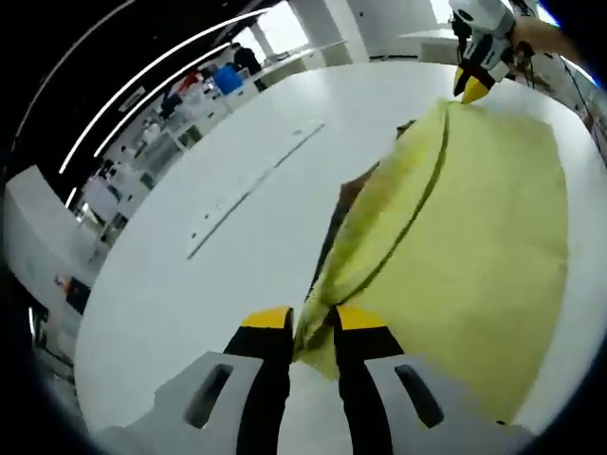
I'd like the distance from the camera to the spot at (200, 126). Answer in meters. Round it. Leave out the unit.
1.64
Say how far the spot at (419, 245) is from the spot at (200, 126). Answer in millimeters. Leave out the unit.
2173
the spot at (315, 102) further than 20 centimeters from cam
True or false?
true
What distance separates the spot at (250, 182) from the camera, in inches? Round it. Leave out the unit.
11
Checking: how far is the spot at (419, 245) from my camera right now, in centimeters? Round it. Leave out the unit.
13
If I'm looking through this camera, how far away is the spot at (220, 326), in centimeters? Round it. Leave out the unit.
15
